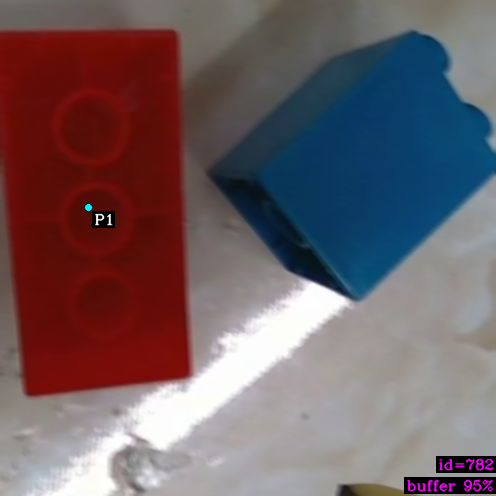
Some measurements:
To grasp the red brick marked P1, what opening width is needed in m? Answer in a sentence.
The physical width of the red brick marked P1 comes out to 0.031 m.

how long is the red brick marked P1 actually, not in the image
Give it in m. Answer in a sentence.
The overall length of the red brick marked P1 works out to 0.064 m.

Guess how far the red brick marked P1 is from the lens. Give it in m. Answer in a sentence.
The camera depth at the red brick marked P1 is 0.108 m.

